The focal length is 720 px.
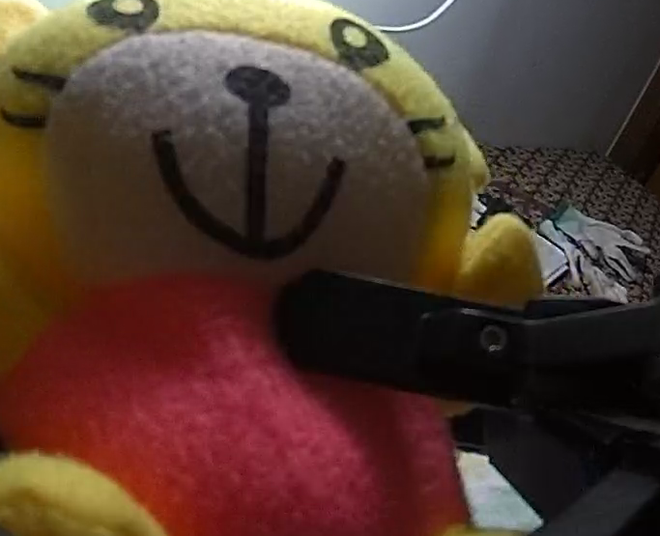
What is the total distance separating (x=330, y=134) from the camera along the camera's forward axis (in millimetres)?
127

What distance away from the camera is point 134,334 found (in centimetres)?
11.4

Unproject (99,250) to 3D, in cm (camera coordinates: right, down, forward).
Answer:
(-3.9, -0.3, 11.6)

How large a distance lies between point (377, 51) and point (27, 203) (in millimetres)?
72

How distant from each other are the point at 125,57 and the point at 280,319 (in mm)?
54

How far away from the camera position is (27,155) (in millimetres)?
113

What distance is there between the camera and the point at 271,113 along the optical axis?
12.3 cm

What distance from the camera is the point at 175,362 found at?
0.11 metres

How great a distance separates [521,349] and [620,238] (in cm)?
110.3

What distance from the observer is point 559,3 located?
109.7cm

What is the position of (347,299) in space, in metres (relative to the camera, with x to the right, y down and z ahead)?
(0.003, 0.005, 0.120)

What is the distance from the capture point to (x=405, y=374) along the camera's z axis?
11.5cm

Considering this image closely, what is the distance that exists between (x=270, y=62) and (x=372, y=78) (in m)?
0.02

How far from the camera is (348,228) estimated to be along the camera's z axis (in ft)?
0.42

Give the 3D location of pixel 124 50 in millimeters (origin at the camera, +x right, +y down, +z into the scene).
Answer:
(-37, -39, 121)

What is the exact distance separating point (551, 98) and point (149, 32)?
1.26 metres

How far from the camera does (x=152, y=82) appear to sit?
0.12m
